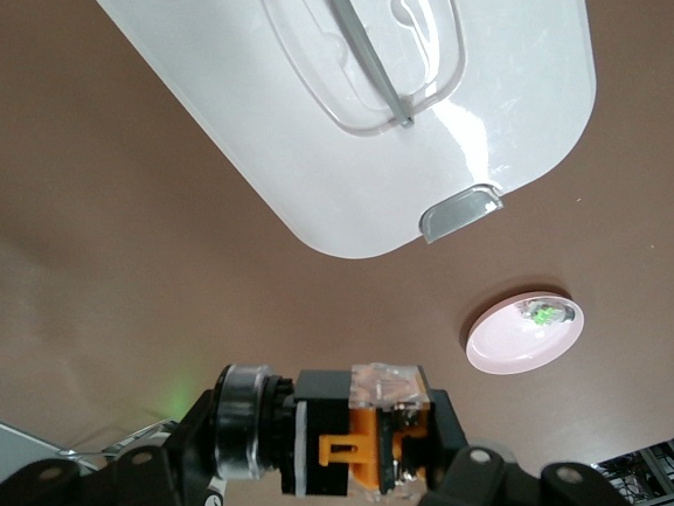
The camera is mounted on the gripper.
Which sits in front relative to the camera, pixel 42,46 or pixel 589,468?
=> Pixel 589,468.
For this image, determine the depth of pixel 602,351.
=> 76.8 centimeters.
Kindly provide the distance between pixel 171,120 and pixel 651,71.
=> 48.4 centimeters.
Which one is more in the foreground, pixel 651,71 or pixel 519,19?
=> Pixel 519,19.
I want to know how far pixel 171,120 is from the camera.
=> 43.6 centimeters.
Pixel 95,424 — depth?
=> 74.7 centimeters.
Any idea how far pixel 42,46 is from pixel 519,19?
=> 37.7 centimeters.
